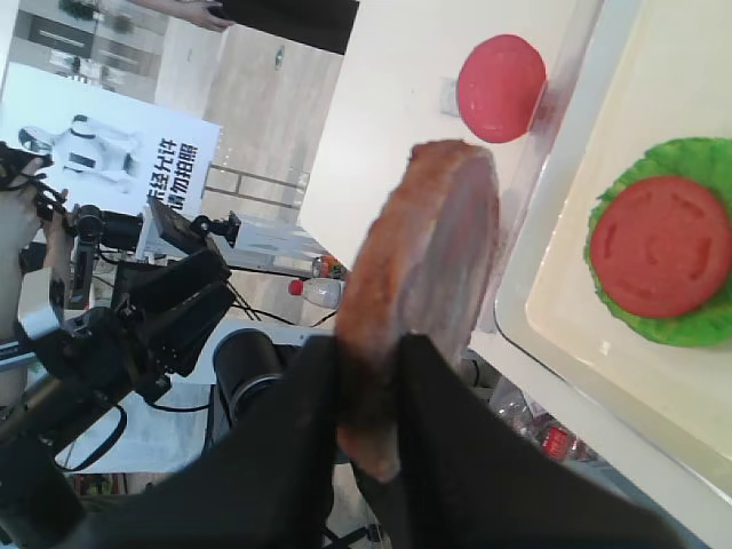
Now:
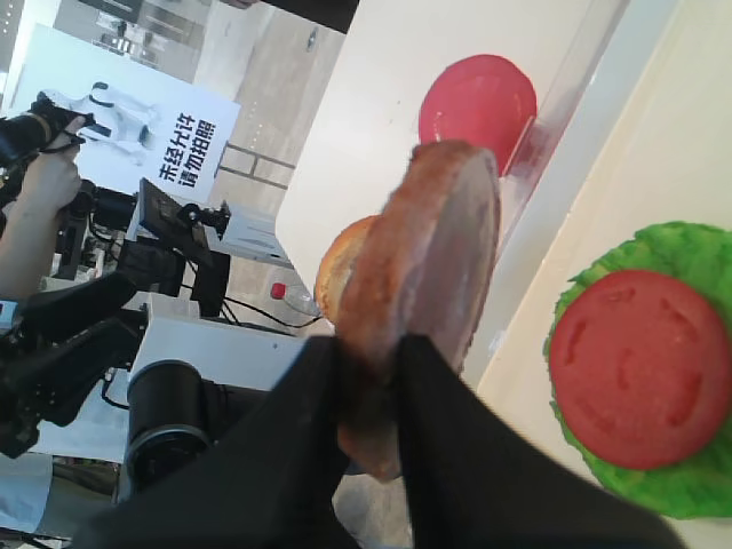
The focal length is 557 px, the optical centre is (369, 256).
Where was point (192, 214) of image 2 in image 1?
[204, 225]
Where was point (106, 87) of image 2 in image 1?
[86, 119]
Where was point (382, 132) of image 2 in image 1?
[400, 118]
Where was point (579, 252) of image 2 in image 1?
[598, 181]
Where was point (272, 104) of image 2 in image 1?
[246, 123]
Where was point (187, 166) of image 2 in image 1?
[173, 189]
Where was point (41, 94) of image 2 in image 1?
[22, 131]
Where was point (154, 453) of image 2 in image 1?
[253, 402]
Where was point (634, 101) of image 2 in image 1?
[627, 58]
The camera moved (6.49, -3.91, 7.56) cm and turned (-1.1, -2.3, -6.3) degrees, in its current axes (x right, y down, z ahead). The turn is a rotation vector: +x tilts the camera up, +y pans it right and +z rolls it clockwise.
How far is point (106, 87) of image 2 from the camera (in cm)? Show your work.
Match in image 1: (86, 119)
Lens distortion: small
Corrected for the turn = (86, 119) rotated by (1.1, 2.3, 6.3) degrees = (129, 82)
Disparity in x = 129 - 106 = 23 px
Pixels from centre = 129 - 369 = -240 px
Depth = (focal length * move right - pixels from centre * move ahead) / disparity = (557 * 6.49 - (-240) * 7.56) / 23 = (3614.93 - (-1814.4)) / 23 = 5429.33 / 23 = 236.1 cm
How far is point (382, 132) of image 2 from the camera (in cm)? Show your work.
Match in image 1: (400, 118)
Lens distortion: small
Corrected for the turn = (400, 118) rotated by (1.1, 2.3, 6.3) degrees = (438, 112)
Disparity in x = 438 - 382 = 56 px
Pixels from centre = 438 - 369 = 69 px
Depth = (focal length * move right - pixels from centre * move ahead) / disparity = (557 * 6.49 - 69 * 7.56) / 56 = (3614.93 - 521.64) / 56 = 3093.29 / 56 = 55.2 cm
